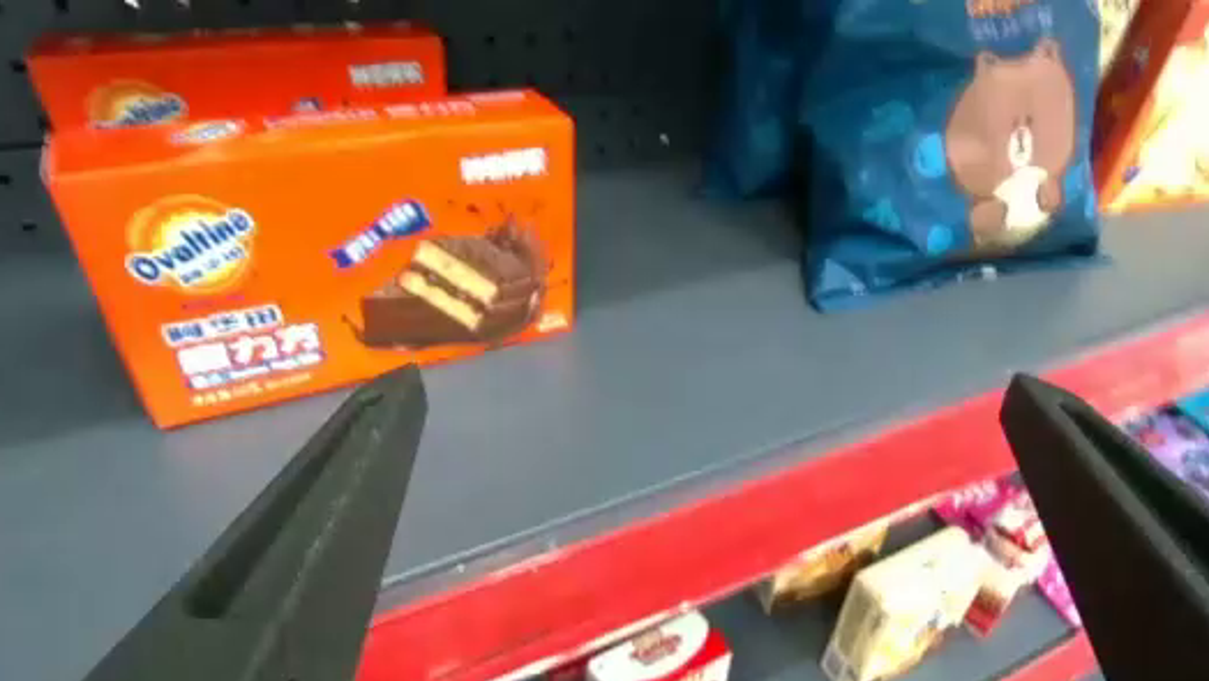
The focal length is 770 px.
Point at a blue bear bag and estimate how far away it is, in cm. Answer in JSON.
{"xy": [949, 84], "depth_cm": 38.2}
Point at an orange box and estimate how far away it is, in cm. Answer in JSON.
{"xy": [317, 245], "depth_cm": 29.1}
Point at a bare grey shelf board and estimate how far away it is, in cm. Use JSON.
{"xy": [702, 384], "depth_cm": 34.6}
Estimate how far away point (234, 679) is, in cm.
7.0
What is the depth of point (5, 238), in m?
0.386
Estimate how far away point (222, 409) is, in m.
0.306
